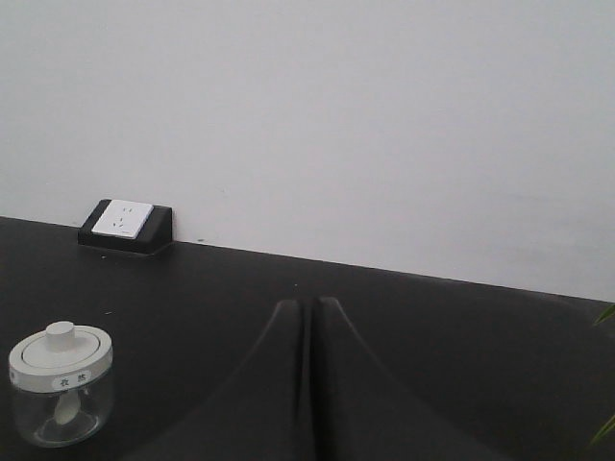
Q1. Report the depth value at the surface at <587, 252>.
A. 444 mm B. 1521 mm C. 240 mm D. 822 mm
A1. D

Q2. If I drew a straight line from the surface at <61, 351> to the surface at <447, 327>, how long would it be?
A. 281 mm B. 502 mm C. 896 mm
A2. B

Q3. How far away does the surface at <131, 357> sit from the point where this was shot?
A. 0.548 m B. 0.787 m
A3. A

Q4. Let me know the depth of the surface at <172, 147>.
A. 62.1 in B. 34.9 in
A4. B

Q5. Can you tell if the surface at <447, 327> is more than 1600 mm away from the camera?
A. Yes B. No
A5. B

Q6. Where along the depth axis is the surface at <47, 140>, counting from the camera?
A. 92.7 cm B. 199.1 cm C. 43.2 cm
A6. A

